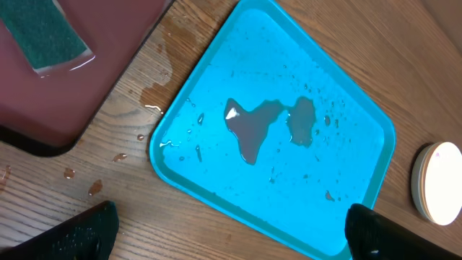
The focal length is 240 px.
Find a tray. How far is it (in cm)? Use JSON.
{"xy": [339, 167], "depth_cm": 42.3}
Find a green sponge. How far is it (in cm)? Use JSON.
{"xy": [45, 30], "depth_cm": 22.1}
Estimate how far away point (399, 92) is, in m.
0.51
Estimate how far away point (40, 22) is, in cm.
21.9
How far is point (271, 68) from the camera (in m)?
0.36
